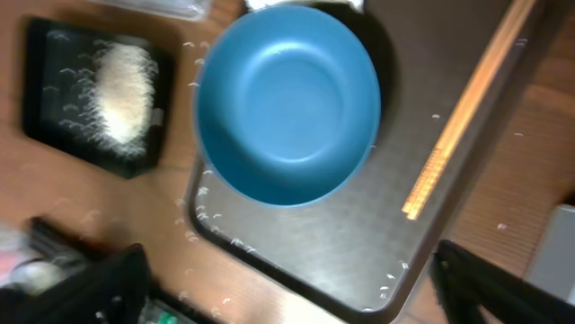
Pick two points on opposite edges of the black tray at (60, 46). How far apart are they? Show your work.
Physical size ≈ 19.2 cm
Edge pixels: (81, 157), (105, 32)
Apparent size = sqrt((105 - 81)^2 + (157 - 32)^2) = 127 px
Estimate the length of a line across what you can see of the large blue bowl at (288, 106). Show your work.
Physical size ≈ 19.6 cm
Edge pixels: (196, 105), (379, 105)
Apparent size = 379 - 196 = 183 px
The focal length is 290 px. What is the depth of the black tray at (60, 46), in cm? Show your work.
Depth = focal length * physical size / apparent size = 290 * 19.2 / 127 = 43.8 cm
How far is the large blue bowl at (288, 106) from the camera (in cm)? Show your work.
Depth = focal length * physical size / apparent size = 290 * 19.6 / 183 = 31.1 cm
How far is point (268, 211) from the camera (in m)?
0.362
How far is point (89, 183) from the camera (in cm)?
47.0
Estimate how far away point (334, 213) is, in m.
0.333
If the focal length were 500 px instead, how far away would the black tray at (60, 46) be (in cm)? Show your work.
Depth = focal length * physical size / apparent size = 500 * 19.2 / 127 = 75.6 cm
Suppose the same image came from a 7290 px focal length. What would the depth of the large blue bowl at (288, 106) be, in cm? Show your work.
Depth = focal length * physical size / apparent size = 7290 * 19.6 / 183 = 780.8 cm
